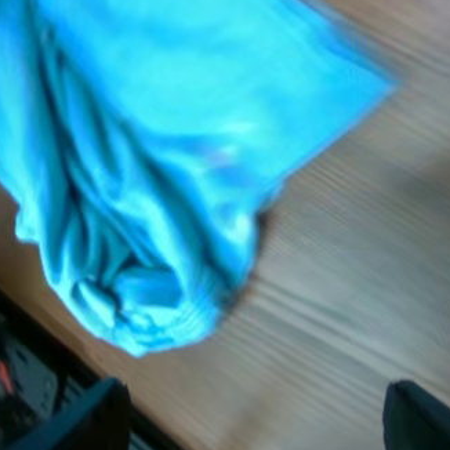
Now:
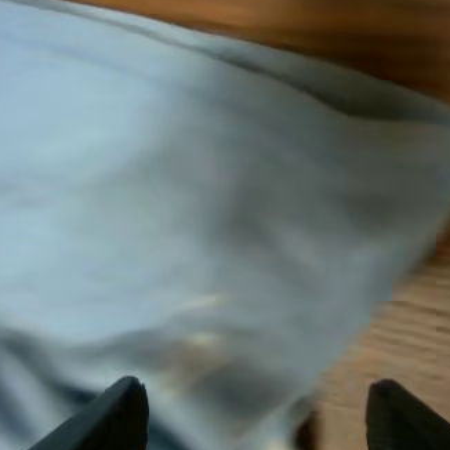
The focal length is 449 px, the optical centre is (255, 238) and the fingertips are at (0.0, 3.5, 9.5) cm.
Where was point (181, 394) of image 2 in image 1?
[205, 171]
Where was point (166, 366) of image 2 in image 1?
[202, 156]
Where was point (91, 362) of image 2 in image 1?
[163, 146]
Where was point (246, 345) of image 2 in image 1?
[248, 157]
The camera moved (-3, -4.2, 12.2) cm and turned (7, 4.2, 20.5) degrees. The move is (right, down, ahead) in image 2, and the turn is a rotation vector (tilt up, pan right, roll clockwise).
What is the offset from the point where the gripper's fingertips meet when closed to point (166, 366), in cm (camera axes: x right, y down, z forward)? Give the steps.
Same point in image 1: (202, 156)
Lens distortion: small
Corrected for the turn = (202, 156) rotated by (-7, -4.2, -20.5) degrees = (154, 239)
Parallax in y = 239 - 366 = -127 px
Pixels from centre = 239 - 238 = 1 px
Depth = (focal length · move down - pixels from centre · move ahead) / parallax = (449 · (-4.2) - 1 · 12.2) / (-127) = (-1885.8 - 12.2) / (-127) = -1898 / (-127) = 14.9 cm
Right of the camera = (x - centre x) · depth / focal length = (166 - 255) · 14.9 / 449 = -3.0 cm
Down from the camera = (y - centre y) · depth / focal length = (366 - 238) · 14.9 / 449 = 4.2 cm
From the fingertips = (right, down, depth) - fingertips = (-3.0, 4.2, 14.9) - (0.0, 3.5, 9.5) = (-3.0, 0.7, 5.4) cm
Between the fingers? no
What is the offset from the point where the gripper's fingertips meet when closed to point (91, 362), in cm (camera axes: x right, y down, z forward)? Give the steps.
Same point in image 1: (163, 146)
Lens distortion: small
Corrected for the turn = (163, 146) rotated by (-7, -4.2, -20.5) degrees = (113, 244)
Parallax in y = 244 - 362 = -118 px
Pixels from centre = 244 - 238 = 6 px
Depth = (focal length · move down - pixels from centre · move ahead) / parallax = (449 · (-4.2) - 6 · 12.2) / (-118) = (-1885.8 - 73.2) / (-118) = -1959 / (-118) = 16.6 cm
Right of the camera = (x - centre x) · depth / focal length = (91 - 255) · 16.6 / 449 = -6.1 cm
Down from the camera = (y - centre y) · depth / focal length = (362 - 238) · 16.6 / 449 = 4.6 cm
From the fingertips = (right, down, depth) - fingertips = (-6.1, 4.6, 16.6) - (0.0, 3.5, 9.5) = (-6.1, 1.1, 7.1) cm
Between the fingers? no
